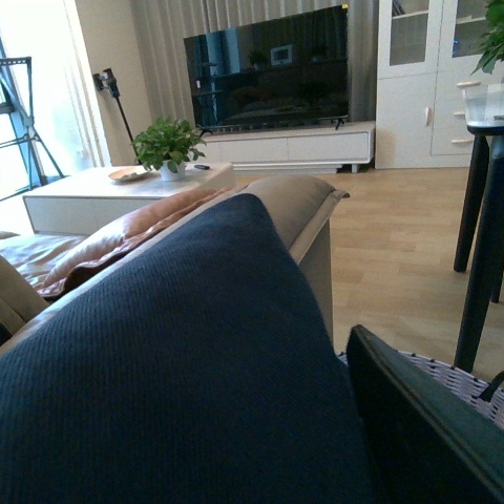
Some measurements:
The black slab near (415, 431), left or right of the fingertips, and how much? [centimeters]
The left/right displacement of the black slab near (415, 431) relative to the tool tip is 2.8 centimeters to the right.
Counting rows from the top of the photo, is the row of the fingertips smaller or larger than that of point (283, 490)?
The row number is smaller for the fingertips.
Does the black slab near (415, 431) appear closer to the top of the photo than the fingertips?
No.
